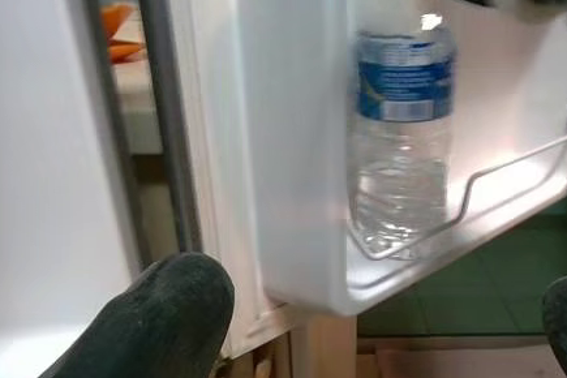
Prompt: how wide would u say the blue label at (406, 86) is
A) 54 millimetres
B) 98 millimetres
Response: A

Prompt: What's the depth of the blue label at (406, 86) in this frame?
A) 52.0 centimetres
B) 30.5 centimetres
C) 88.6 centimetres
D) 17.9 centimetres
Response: B

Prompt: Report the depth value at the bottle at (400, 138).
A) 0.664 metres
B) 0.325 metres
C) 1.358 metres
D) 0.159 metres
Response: B

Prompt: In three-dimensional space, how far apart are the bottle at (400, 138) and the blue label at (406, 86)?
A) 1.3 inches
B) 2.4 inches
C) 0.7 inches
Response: A

